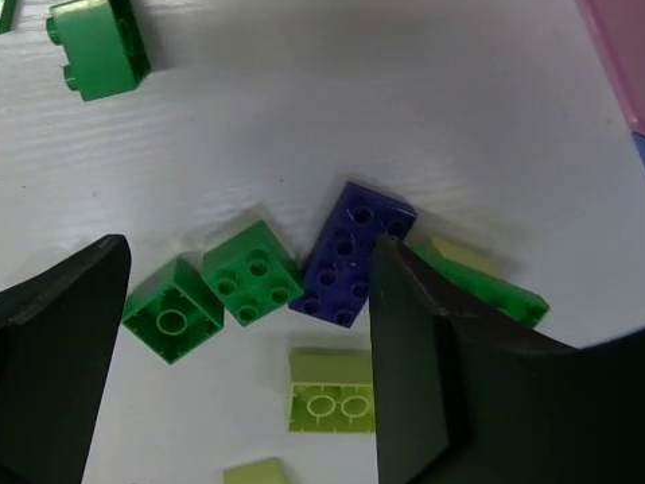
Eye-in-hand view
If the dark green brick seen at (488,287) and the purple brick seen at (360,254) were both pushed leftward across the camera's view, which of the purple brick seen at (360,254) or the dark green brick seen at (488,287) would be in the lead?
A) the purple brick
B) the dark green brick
A
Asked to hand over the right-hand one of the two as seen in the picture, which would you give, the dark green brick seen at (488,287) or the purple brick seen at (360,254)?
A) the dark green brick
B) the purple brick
A
